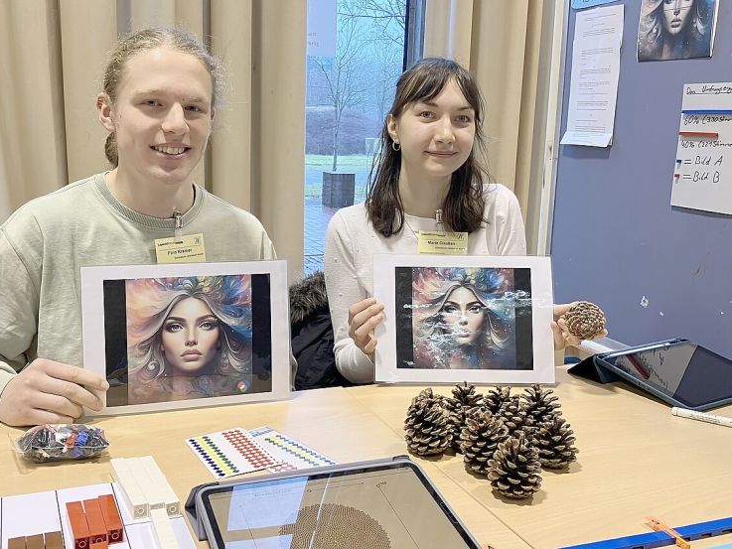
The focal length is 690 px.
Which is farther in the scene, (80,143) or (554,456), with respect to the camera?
(80,143)

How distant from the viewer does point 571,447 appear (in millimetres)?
1173

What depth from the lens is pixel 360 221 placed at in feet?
6.18

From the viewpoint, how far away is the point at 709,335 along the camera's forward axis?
2289mm

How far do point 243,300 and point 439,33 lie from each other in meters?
1.94

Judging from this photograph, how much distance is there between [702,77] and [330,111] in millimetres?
1397

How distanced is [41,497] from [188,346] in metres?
0.39

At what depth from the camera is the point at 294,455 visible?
113 centimetres

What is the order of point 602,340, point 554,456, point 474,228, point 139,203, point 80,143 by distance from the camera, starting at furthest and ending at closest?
point 602,340 → point 80,143 → point 474,228 → point 139,203 → point 554,456

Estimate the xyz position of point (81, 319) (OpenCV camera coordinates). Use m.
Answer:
(-0.51, 0.08, 1.23)

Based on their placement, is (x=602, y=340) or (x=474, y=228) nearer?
(x=474, y=228)

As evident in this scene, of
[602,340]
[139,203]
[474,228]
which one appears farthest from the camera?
[602,340]

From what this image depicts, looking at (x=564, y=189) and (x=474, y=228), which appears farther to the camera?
(x=564, y=189)

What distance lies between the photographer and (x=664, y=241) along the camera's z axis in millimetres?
2444

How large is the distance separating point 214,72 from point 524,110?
1.83 m

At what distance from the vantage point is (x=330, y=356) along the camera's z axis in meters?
1.93

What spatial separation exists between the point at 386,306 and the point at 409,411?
1.05ft

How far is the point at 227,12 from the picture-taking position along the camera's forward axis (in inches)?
93.7

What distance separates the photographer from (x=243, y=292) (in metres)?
1.32

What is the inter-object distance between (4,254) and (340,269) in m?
0.82

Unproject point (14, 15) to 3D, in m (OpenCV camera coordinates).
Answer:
(-1.11, -0.82, 2.13)

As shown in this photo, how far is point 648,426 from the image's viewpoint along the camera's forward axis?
1.34 m

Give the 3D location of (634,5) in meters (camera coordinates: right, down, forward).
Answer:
(0.98, -0.98, 2.56)
